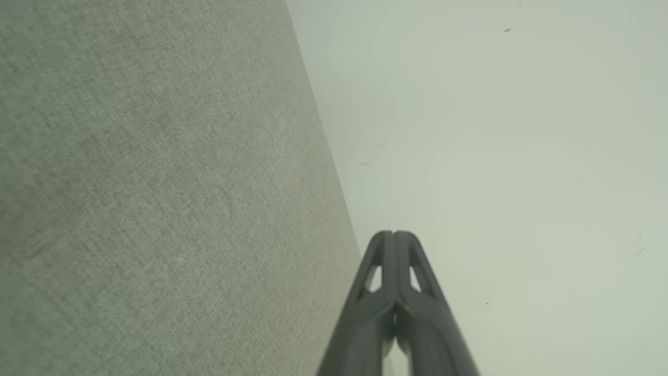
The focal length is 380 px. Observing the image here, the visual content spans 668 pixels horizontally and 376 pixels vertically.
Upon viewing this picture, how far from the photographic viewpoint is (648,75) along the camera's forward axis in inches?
19.37

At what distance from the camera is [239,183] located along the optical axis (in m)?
0.24

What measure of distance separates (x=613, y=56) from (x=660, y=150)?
0.587 feet

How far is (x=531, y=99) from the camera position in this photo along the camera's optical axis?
1.809 ft

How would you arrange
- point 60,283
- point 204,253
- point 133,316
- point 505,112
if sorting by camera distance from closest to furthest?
1. point 60,283
2. point 133,316
3. point 204,253
4. point 505,112

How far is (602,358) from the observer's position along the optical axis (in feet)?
2.52

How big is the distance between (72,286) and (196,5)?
6.21 inches

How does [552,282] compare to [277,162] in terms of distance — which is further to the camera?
[552,282]

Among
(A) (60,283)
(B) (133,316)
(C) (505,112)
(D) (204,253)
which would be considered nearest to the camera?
(A) (60,283)

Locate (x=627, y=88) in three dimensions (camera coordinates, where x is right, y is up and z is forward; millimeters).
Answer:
(428, 147, 510)

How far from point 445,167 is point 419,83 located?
0.499ft

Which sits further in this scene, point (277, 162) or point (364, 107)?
point (364, 107)

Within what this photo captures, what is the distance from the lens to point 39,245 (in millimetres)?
133

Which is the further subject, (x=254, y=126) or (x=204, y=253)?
(x=254, y=126)

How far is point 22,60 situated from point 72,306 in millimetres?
84

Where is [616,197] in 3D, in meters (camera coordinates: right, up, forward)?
(0.481, -0.015, 0.595)

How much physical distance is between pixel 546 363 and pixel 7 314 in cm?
97.8

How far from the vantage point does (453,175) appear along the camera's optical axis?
64.3 centimetres

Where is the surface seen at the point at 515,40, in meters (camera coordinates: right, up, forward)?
(0.255, 0.208, 0.516)

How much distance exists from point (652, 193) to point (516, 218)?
0.724ft

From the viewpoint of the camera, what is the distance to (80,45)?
0.15 meters

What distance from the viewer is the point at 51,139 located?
140mm

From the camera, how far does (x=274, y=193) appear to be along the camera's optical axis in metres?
0.28
